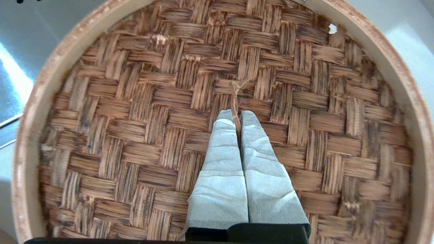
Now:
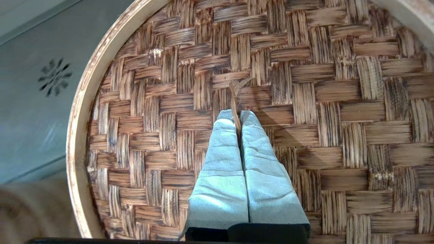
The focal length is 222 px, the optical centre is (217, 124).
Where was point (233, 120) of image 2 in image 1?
moved
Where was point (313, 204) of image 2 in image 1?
out of view
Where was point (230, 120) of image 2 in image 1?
moved
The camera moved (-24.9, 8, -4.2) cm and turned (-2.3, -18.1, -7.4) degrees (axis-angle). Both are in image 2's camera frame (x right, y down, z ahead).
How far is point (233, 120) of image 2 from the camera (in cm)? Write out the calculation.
Same point in image 1: it moved, so can't triangulate
Estimated depth ~ 13.5 cm
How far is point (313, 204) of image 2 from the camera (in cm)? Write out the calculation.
Same point in image 1: out of view, so can't triangulate
Estimated depth ~ 13.9 cm
